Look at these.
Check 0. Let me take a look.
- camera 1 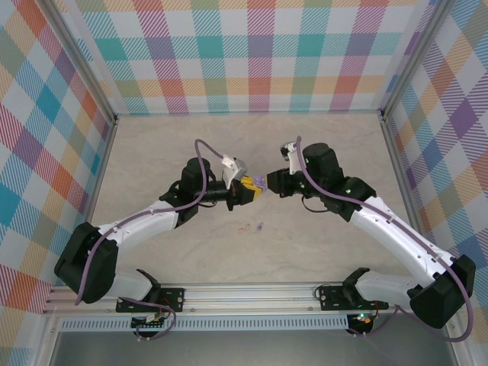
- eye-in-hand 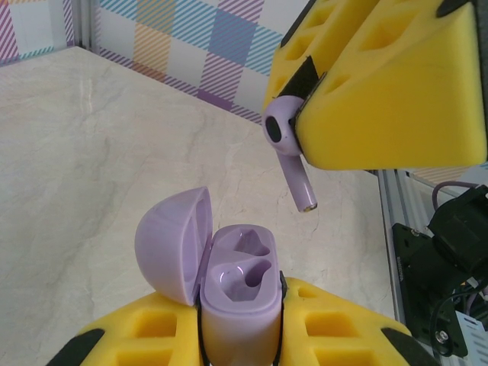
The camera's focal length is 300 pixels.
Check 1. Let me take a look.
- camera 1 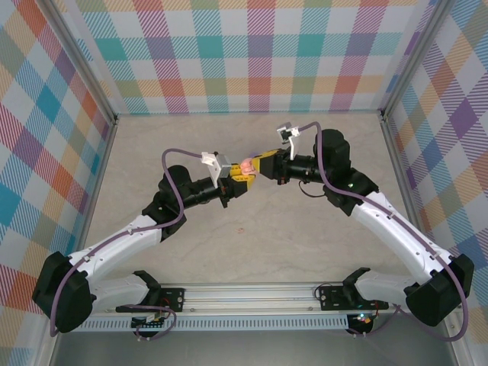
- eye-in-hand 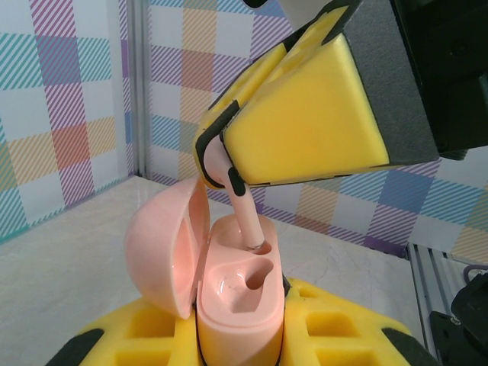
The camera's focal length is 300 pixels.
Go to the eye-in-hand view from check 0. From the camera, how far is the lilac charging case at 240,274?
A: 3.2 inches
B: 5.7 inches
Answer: A
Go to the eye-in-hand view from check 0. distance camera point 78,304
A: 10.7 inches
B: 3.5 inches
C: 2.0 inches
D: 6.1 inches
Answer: A
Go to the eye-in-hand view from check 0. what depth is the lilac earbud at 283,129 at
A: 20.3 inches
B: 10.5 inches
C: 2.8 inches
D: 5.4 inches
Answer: C
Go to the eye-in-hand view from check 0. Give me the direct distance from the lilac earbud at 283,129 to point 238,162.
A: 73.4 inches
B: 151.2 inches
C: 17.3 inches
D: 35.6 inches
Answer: C
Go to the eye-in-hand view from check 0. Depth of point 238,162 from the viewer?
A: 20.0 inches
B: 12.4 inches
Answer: A
